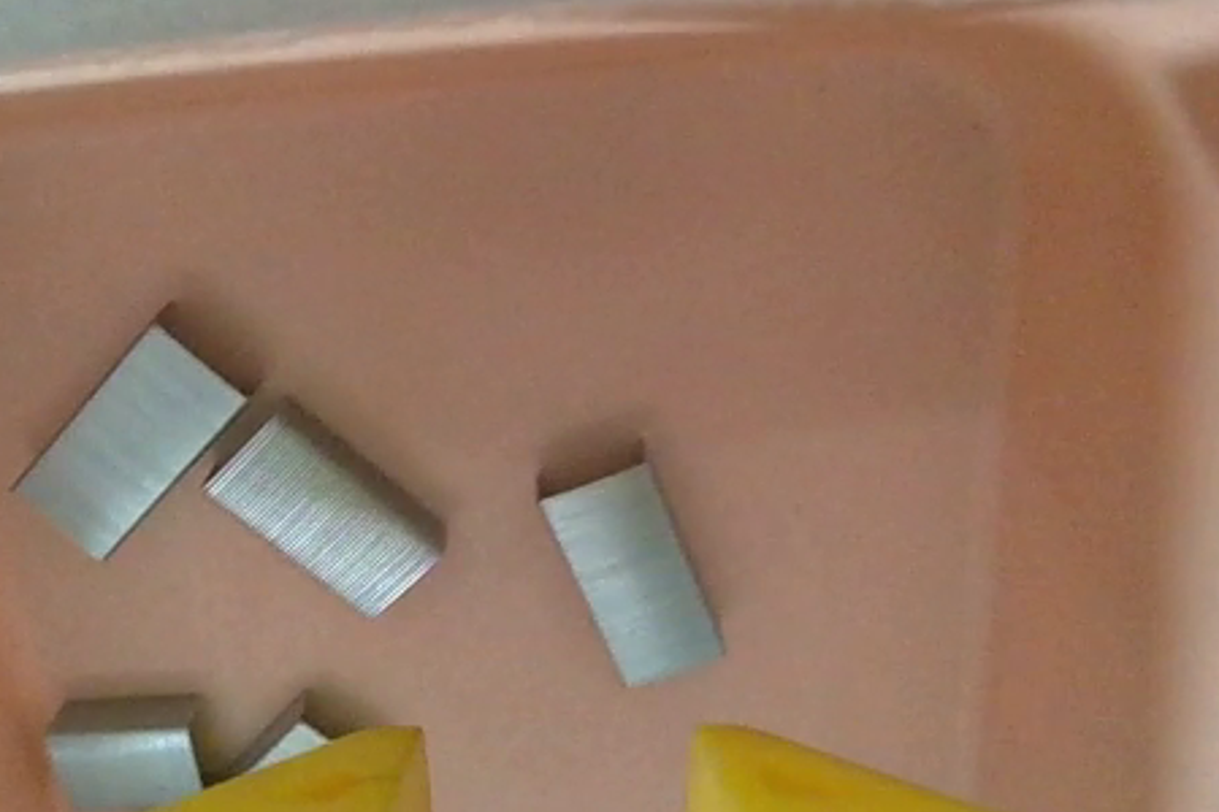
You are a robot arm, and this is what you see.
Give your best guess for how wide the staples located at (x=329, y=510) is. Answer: 13 mm
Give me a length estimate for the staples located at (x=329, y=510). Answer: 24 mm
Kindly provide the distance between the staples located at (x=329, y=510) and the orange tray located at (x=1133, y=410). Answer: 78 mm
